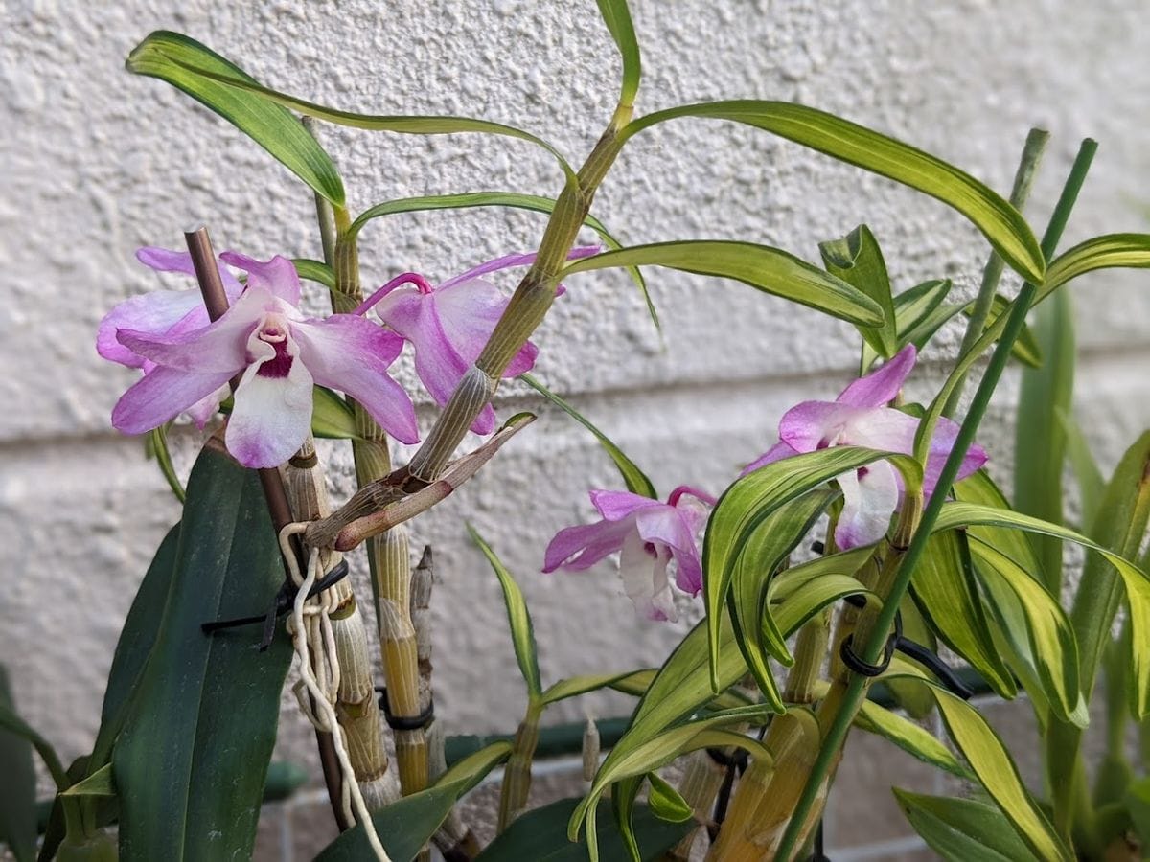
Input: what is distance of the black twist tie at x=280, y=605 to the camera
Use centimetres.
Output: 47.5 cm
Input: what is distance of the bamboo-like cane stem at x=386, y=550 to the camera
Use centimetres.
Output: 50.5 cm
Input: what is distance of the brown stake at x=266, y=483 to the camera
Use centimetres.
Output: 46.7 cm
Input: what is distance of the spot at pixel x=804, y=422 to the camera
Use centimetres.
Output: 46.4 cm
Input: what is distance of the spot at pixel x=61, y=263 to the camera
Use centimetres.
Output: 68.1 cm
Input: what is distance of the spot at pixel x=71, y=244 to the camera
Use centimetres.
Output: 67.9 cm
